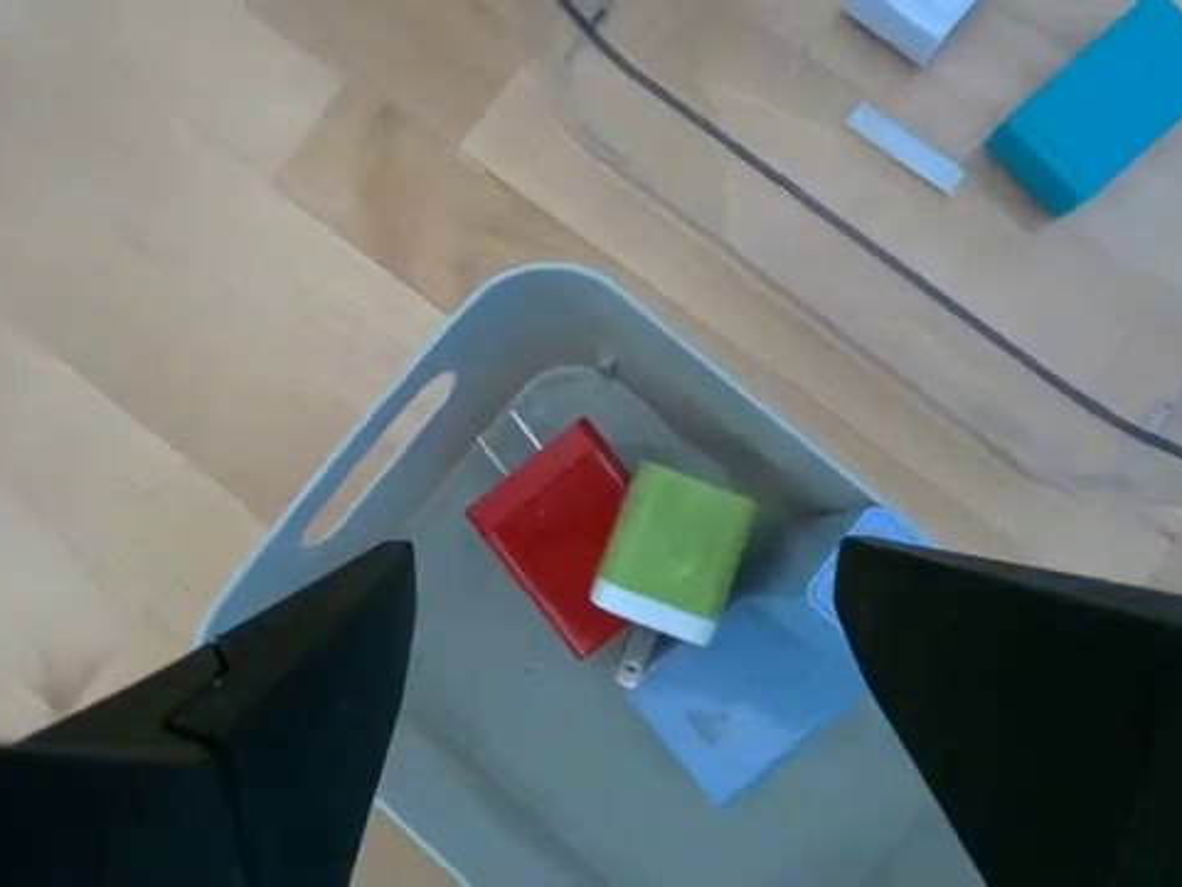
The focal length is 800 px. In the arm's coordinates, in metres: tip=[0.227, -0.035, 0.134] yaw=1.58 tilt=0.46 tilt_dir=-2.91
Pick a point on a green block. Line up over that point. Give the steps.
Green block: at (680, 530)
Where the gripper would land: (643, 549)
Error right in the image ≈ 0.009 m
Error up in the image ≈ 0.004 m
Image right, in the arm's axes = (cos(yaw), sin(yaw)) = (cos(1.58), sin(1.58)) = (-0.009, 1.000)
Image up, in the arm's axes = (-sin(yaw), cos(yaw)) = (-1.000, -0.009)
Move = error right * image right + error up * image up = 0.009 * (-0.009, 1.000) + 0.004 * (-1.000, -0.009) = (-0.004, 0.009) m
Goal = tip + move = (0.227, -0.035) + (-0.004, 0.009) = (0.223, -0.026) m
Length of the move = sqrt((-0.004)^2 + 0.009^2) = 0.010 m
Lined up before moving (within 0.02 m)? 0.010 < 0.02, so yes
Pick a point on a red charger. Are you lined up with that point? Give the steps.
Red charger: at (545, 516)
Where the gripper would land: (643, 549)
Error right in the image ≈ -0.029 m
Error up in the image ≈ 0.007 m
Image right, in the arm's axes = (cos(yaw), sin(yaw)) = (cos(1.58), sin(1.58)) = (-0.009, 1.000)
Image up, in the arm's axes = (-sin(yaw), cos(yaw)) = (-1.000, -0.009)
Move = error right * image right + error up * image up = -0.029 * (-0.009, 1.000) + 0.007 * (-1.000, -0.009) = (-0.007, -0.029) m
Goal = tip + move = (0.227, -0.035) + (-0.007, -0.029) = (0.220, -0.064) m
Length of the move = sqrt((-0.007)^2 + (-0.029)^2) = 0.030 m
Lined up (within 0.02 m)? 0.030 >= 0.02, so no
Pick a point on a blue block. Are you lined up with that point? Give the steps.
Blue block: at (1151, 65)
Where the gripper would land: (643, 549)
Error right in the image ≈ 0.152 m
Error up in the image ≈ 0.143 m
Image right, in the arm's axes = (cos(yaw), sin(yaw)) = (cos(1.58), sin(1.58)) = (-0.009, 1.000)
Image up, in the arm's axes = (-sin(yaw), cos(yaw)) = (-1.000, -0.009)
Move = error right * image right + error up * image up = 0.152 * (-0.009, 1.000) + 0.143 * (-1.000, -0.009) = (-0.144, 0.151) m
Goal = tip + move = (0.227, -0.035) + (-0.144, 0.151) = (0.083, 0.116) m
Length of the move = sqrt((-0.144)^2 + 0.151^2) = 0.209 m
Lined up (within 0.02 m)? 0.209 >= 0.02, so no
